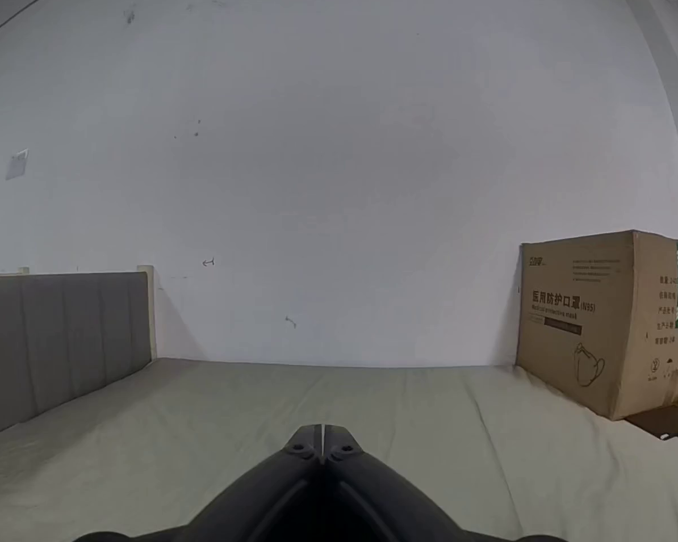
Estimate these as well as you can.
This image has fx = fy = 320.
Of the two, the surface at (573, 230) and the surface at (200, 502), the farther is the surface at (573, 230).
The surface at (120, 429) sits 558 millimeters from the camera.
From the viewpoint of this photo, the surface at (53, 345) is 611 millimeters away.
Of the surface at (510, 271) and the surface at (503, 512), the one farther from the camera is the surface at (510, 271).
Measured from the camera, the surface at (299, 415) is 743 millimeters away.
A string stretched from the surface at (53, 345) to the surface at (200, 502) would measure 611 millimeters.
